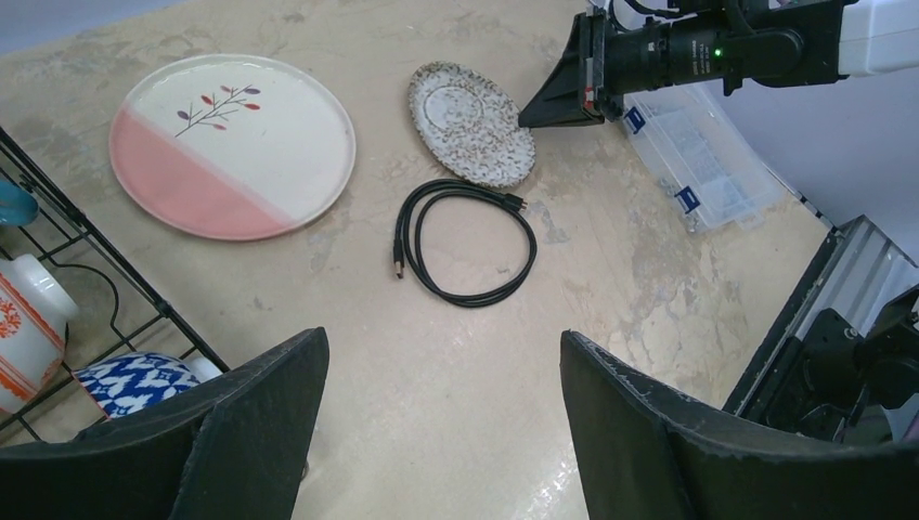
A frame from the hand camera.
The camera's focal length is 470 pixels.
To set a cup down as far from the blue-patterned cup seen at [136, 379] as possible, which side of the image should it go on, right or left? Right.
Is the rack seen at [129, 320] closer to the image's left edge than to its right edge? Yes.
